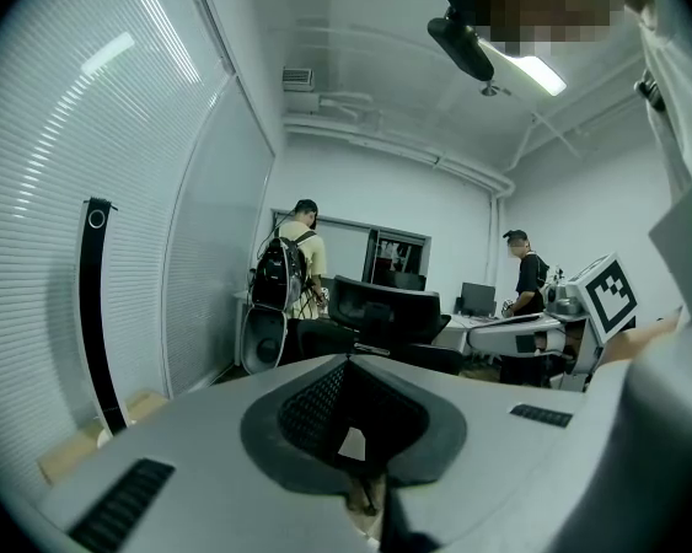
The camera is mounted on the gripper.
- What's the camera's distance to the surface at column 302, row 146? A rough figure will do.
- about 85 in
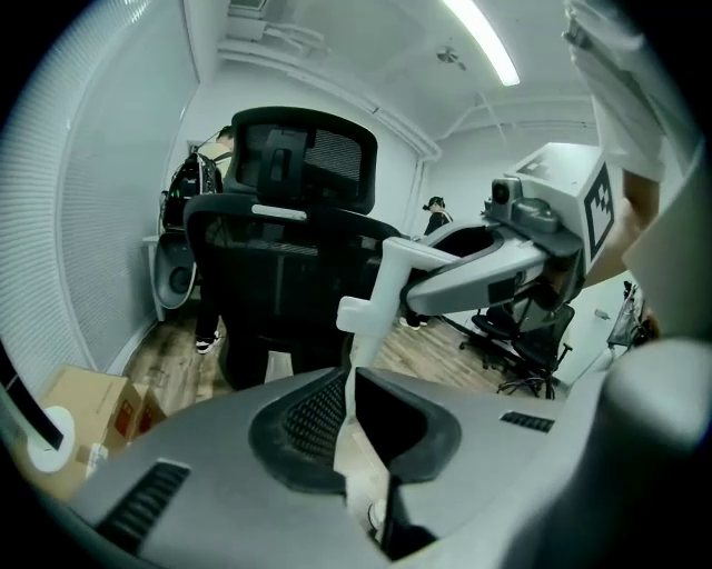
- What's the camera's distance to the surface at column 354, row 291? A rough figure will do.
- about 16 in
